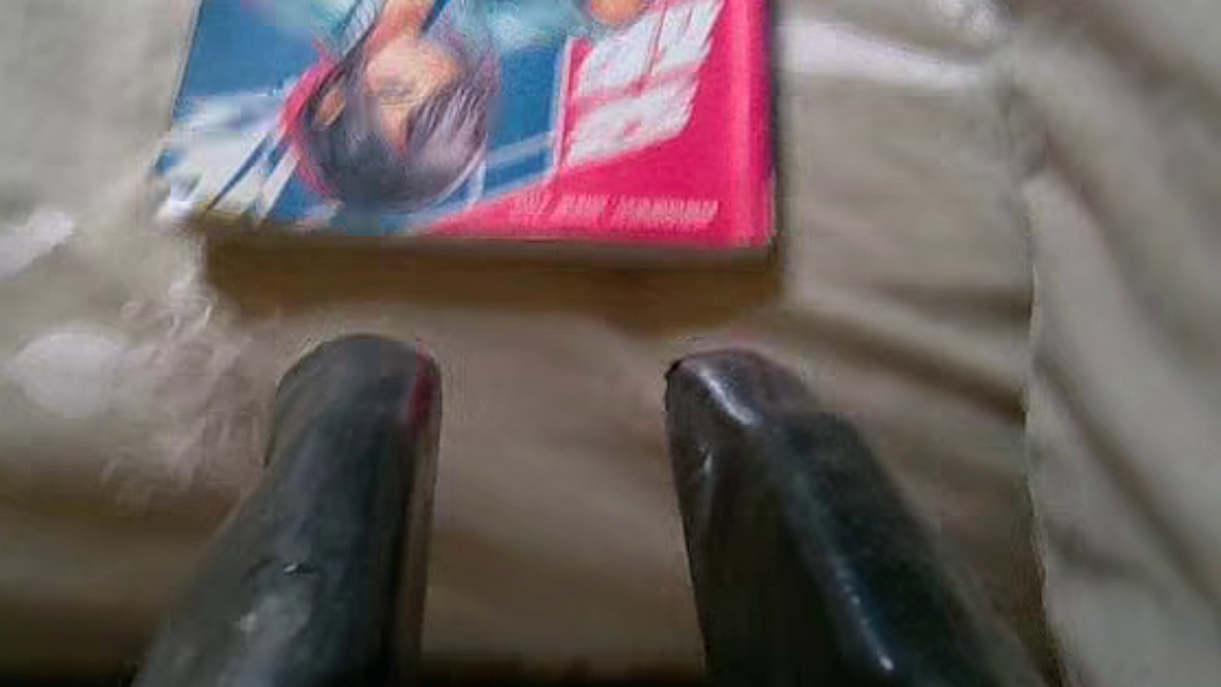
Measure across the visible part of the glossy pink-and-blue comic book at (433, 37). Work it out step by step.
True size ≈ 15.0 cm
Edge pixels: (191, 37), (771, 37)
Size in the image = 771 - 191 = 580 px
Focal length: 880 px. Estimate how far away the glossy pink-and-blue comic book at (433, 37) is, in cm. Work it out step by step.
Depth = focal length × true size / size in the image = 880 × 15.0 / 580 = 22.8 cm
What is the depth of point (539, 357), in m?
0.216
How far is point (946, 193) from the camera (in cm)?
20.8
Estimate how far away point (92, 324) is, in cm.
22.7
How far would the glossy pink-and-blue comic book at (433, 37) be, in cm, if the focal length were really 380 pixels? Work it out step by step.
Depth = focal length × true size / size in the image = 380 × 15.0 / 580 = 9.8 cm
